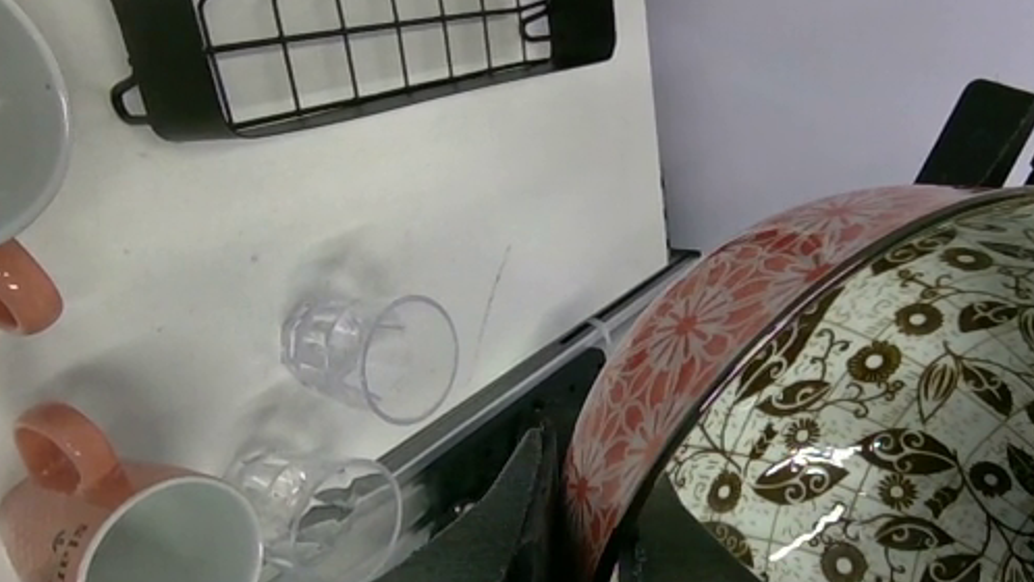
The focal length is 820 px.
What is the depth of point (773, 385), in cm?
16.5
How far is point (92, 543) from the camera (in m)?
0.263
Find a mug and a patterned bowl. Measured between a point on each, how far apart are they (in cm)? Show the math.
Mug: at (17, 88), depth ≈ 22.5 cm
Patterned bowl: at (893, 393), depth ≈ 17.2 cm
Difference across the image ≈ 24.2 cm
Depth difference = 22.5 − 17.2 = 5.3 cm
Distance = √(difference across the image² + depth difference²) = √(24.2² + 5.3²) = 24.8 cm
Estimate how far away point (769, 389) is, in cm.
16.5
